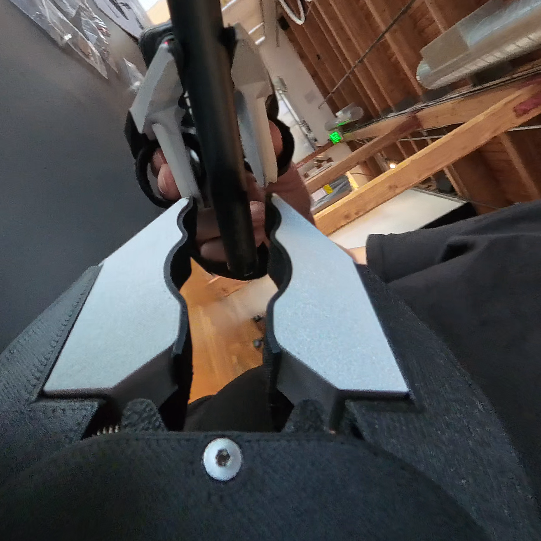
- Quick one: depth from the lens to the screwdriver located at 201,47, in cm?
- About 9.4 cm.
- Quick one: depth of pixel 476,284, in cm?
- About 25.4 cm.
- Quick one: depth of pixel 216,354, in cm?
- About 245.0 cm.
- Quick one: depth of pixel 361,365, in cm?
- About 7.3 cm.
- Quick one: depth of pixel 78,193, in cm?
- About 15.0 cm.
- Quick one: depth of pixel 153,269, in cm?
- About 9.0 cm.
